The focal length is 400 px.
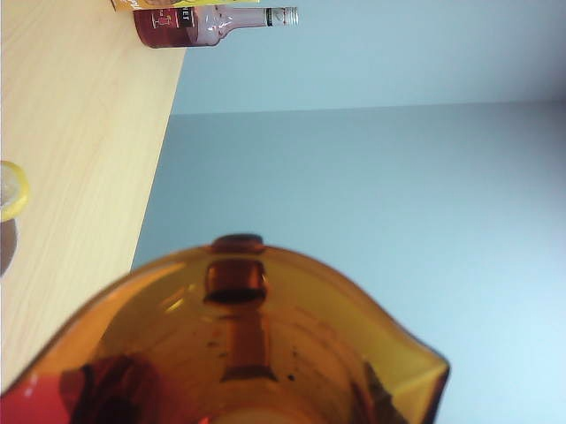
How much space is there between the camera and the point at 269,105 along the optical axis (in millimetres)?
2548

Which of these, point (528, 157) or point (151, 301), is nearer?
point (151, 301)

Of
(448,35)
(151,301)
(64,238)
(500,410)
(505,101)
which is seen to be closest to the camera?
(151,301)

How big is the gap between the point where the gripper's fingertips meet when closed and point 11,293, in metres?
0.421

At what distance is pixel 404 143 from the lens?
2.355m

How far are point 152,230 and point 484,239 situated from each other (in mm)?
1673

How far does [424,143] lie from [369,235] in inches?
28.50

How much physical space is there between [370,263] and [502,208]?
75.1 centimetres

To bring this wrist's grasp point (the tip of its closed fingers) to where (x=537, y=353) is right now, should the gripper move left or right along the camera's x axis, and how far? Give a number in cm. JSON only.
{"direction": "right", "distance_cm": 101.1}

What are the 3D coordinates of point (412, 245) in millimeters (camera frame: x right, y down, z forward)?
(605, 168, 1958)

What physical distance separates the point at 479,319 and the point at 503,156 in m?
0.997

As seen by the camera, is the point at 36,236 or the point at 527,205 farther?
the point at 527,205

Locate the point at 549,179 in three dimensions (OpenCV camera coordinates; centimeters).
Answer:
(138.0, -16.4, 213.2)

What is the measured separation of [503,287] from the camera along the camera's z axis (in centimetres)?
179.7

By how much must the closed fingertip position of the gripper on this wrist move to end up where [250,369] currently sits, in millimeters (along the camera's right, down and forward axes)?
(0, -1, -4)

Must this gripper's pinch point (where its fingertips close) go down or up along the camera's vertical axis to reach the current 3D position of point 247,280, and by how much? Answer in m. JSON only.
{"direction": "up", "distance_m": 0.023}

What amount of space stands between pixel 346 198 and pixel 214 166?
799 millimetres

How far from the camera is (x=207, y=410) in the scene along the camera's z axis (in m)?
0.099

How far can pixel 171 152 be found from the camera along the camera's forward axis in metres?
2.464

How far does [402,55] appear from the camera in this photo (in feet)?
7.251

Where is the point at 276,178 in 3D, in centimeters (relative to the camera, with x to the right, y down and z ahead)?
(-6.6, -18.1, 227.3)

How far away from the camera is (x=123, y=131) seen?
0.662 metres

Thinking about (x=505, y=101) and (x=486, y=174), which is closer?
(x=486, y=174)

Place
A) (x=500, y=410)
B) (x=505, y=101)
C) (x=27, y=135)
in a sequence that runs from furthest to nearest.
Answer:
1. (x=505, y=101)
2. (x=500, y=410)
3. (x=27, y=135)

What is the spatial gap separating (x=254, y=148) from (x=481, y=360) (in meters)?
1.598

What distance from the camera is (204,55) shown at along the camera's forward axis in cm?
225.6

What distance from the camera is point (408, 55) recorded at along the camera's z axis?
220.9 cm
